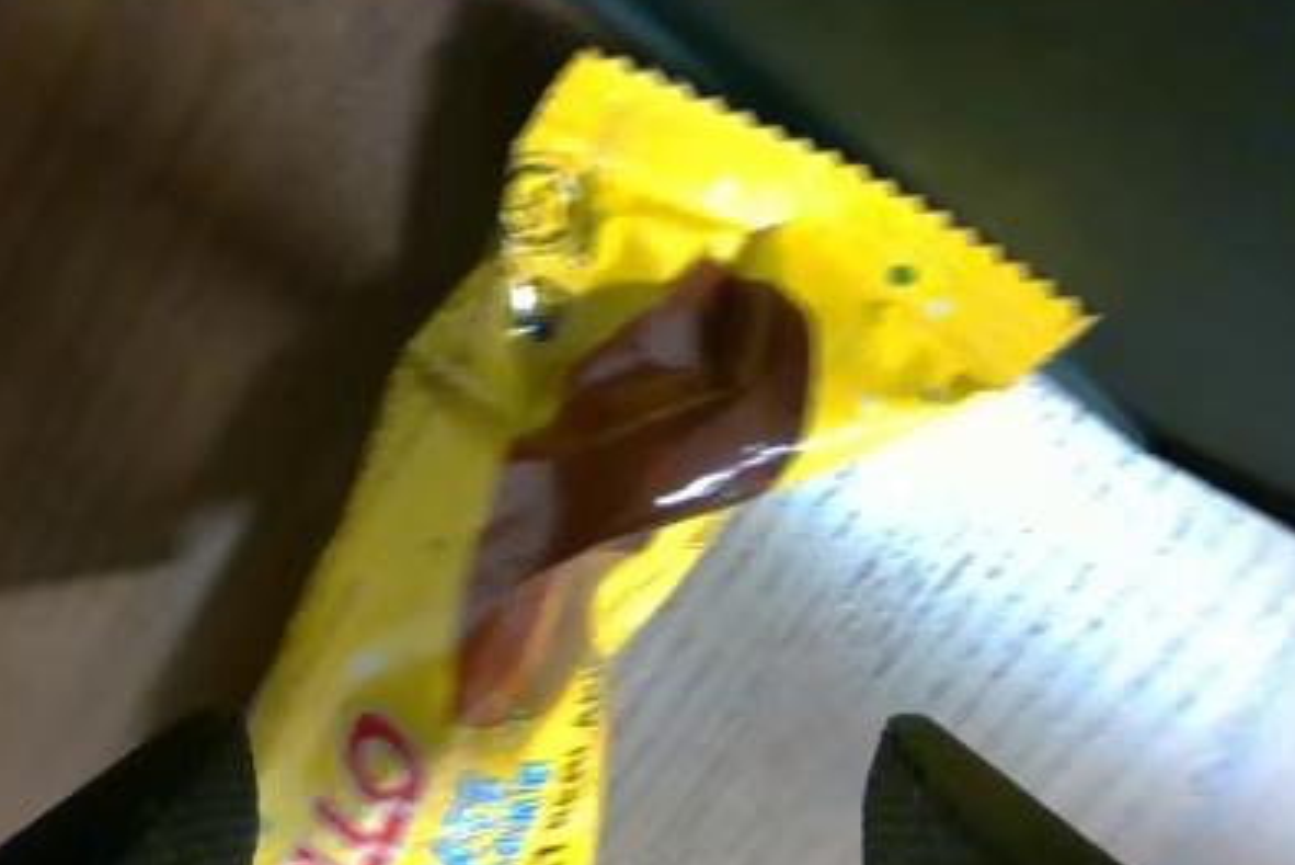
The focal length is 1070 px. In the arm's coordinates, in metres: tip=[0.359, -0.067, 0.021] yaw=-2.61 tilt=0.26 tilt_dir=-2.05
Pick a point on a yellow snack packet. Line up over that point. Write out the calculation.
Yellow snack packet: pixel (731, 310)
Spot straight below the gripper: (530, 728)
Offset right in the picture ≈ 0.020 m
Offset up in the picture ≈ 0.038 m
Picture right, in the arm's axes = (cos(yaw), sin(yaw)) = (cos(-2.61), sin(-2.61)) = (-0.862, -0.507)
Picture up, in the arm's axes = (-sin(yaw), cos(yaw)) = (0.507, -0.862)
Move = offset right × picture right + offset up × picture up = 0.020 × (-0.862, -0.507) + 0.038 × (0.507, -0.862) = (0.002, -0.043) m
Goal = tip + move = (0.359, -0.067) + (0.002, -0.043) = (0.361, -0.110) m
Distance to move = √(0.002² + (-0.043)²) = 0.043 m
Lined up already (within 0.02 m)? 0.043 ≥ 0.02, so no
